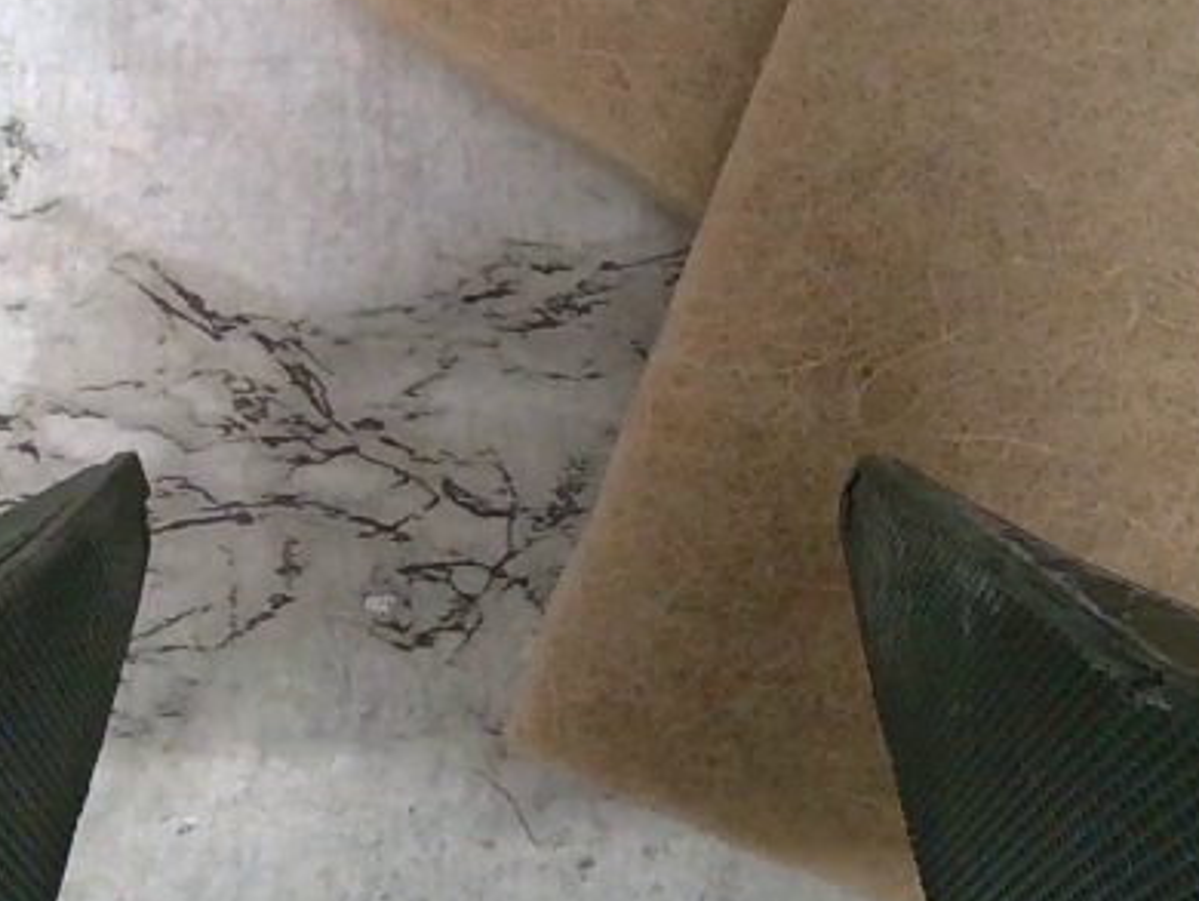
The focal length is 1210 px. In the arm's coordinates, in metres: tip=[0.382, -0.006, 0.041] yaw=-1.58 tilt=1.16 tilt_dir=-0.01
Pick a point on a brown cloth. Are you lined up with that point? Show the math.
Brown cloth: at (1071, 235)
Spot straight below the gripper: (473, 529)
Error right in the picture: about 0.085 m
Error up in the picture: about 0.039 m
Picture right, in the arm's axes = (cos(yaw), sin(yaw)) = (cos(-1.58), sin(-1.58)) = (-0.009, -1.000)
Picture up, in the arm's axes = (-sin(yaw), cos(yaw)) = (1.000, -0.009)
Move = error right * picture right + error up * picture up = 0.085 * (-0.009, -1.000) + 0.039 * (1.000, -0.009) = (0.038, -0.085) m
Target = tip + move = (0.382, -0.006) + (0.038, -0.085) = (0.420, -0.091) m
Length of the move = sqrt(0.038^2 + (-0.085)^2) = 0.093 m
Lined up (within 0.02 m)? 0.093 >= 0.02, so no
